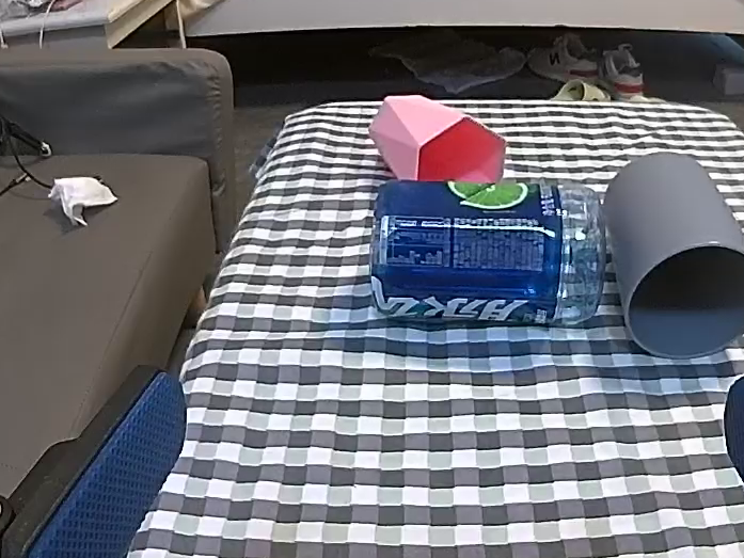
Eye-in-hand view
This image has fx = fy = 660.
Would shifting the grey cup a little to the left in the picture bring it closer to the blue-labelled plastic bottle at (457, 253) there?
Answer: yes
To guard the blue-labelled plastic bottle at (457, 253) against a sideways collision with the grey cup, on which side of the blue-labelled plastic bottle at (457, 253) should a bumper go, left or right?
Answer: right
